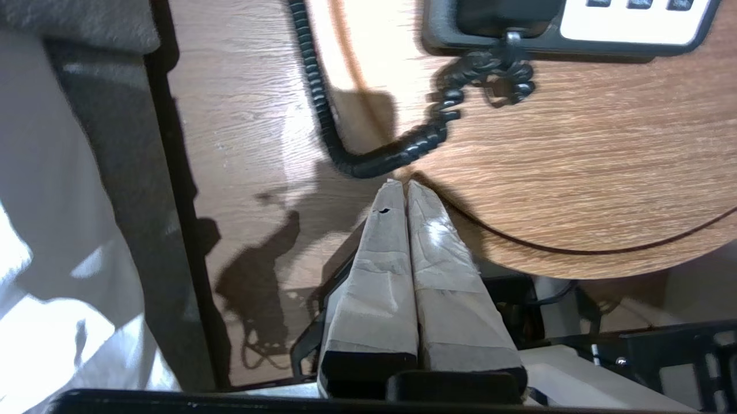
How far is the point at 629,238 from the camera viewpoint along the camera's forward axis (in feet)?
0.87

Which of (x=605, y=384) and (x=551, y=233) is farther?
(x=605, y=384)

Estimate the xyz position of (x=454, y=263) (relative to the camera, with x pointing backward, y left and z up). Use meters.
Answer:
(-0.102, -0.023, -0.015)

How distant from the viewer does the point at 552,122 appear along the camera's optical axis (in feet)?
0.78

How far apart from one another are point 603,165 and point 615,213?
3.7 cm

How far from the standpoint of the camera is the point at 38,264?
1.113ft

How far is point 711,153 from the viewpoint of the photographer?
0.25 m

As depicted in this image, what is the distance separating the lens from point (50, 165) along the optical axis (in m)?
0.38

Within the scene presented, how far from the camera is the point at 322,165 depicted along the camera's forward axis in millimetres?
807

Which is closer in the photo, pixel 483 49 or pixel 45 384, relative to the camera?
pixel 483 49

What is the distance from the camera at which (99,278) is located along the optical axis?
1.396 feet

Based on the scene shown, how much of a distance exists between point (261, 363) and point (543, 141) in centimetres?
90.1

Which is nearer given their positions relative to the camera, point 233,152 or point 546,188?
point 546,188

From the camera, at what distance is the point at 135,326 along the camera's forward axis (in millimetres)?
485

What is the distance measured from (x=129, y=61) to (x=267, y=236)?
423 mm

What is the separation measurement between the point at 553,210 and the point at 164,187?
63.1cm

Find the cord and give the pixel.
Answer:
[403,152]

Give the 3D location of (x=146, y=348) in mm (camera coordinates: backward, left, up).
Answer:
(-505, 310, -191)
